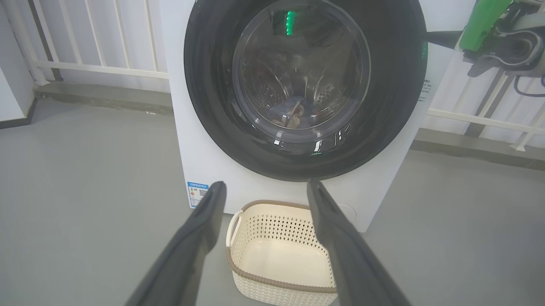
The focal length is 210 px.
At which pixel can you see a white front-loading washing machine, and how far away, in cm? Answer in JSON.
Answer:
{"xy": [205, 178], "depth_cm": 62.4}

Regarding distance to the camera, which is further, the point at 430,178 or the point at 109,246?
the point at 430,178

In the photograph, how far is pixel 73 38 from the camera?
1.269 m

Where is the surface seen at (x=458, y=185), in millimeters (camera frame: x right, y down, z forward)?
(943, 102, 1031)

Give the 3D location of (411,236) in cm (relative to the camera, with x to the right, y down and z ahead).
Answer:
(48.8, 25.5, 72.3)

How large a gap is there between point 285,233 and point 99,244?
0.541 meters

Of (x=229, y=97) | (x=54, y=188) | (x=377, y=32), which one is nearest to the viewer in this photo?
(x=377, y=32)

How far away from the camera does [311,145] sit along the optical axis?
52.6 cm

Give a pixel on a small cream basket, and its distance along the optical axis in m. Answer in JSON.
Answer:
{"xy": [273, 293], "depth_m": 0.435}

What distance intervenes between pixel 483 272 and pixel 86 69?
2335 mm

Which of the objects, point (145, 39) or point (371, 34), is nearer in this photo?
point (371, 34)

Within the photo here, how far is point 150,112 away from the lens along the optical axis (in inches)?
56.38

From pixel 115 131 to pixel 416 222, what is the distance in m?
1.556

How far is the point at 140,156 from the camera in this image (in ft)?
3.211

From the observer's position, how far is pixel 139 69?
4.472 ft

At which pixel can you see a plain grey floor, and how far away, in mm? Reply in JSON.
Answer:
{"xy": [85, 191], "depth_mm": 750}

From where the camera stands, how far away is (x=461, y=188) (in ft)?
3.329

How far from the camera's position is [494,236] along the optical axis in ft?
2.489

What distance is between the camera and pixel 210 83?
45.5 cm

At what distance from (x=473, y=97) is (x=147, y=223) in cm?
198.4
